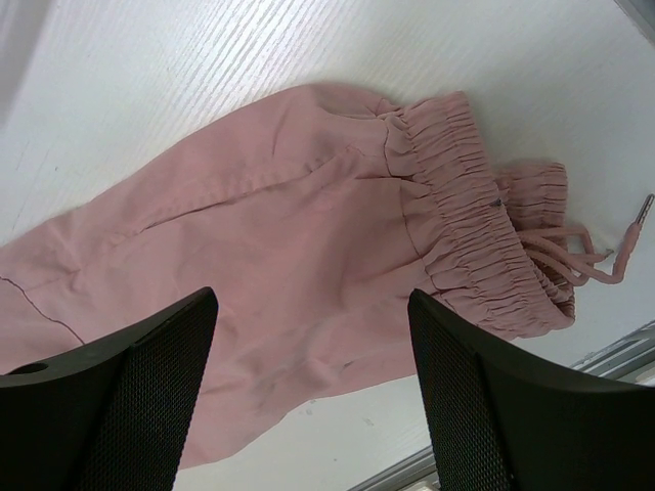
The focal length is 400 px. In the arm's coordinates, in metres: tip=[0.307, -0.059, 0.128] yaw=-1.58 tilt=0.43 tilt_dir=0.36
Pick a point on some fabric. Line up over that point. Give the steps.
Fabric: at (323, 202)
Spot straight below the gripper: (344, 205)
Offset right in the picture ≈ -0.013 m
Offset up in the picture ≈ -0.001 m
Picture right, in the arm's axes = (cos(yaw), sin(yaw)) = (cos(-1.58), sin(-1.58)) = (-0.009, -1.000)
Picture up, in the arm's axes = (-sin(yaw), cos(yaw)) = (1.000, -0.009)
Move = offset right × picture right + offset up × picture up = -0.013 × (-0.009, -1.000) + (-0.001) × (1.000, -0.009) = (-0.001, 0.013) m
Goal = tip + move = (0.307, -0.059) + (-0.001, 0.013) = (0.306, -0.046) m
Length of the move = √((-0.001)² + 0.013²) = 0.013 m
Lined up before moving (within 0.02 m)? 0.013 < 0.02, so yes
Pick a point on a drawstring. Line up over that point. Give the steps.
Drawstring: at (551, 255)
Spot straight below the gripper: (344, 205)
Offset right in the picture ≈ 0.122 m
Offset up in the picture ≈ -0.025 m
Picture right, in the arm's axes = (cos(yaw), sin(yaw)) = (cos(-1.58), sin(-1.58)) = (-0.009, -1.000)
Picture up, in the arm's axes = (-sin(yaw), cos(yaw)) = (1.000, -0.009)
Move = offset right × picture right + offset up × picture up = 0.122 × (-0.009, -1.000) + (-0.025) × (1.000, -0.009) = (-0.026, -0.122) m
Goal = tip + move = (0.307, -0.059) + (-0.026, -0.122) = (0.281, -0.181) m
Length of the move = √((-0.026)² + (-0.122)²) = 0.125 m
Lined up before moving (within 0.02 m)? 0.125 ≥ 0.02, so no
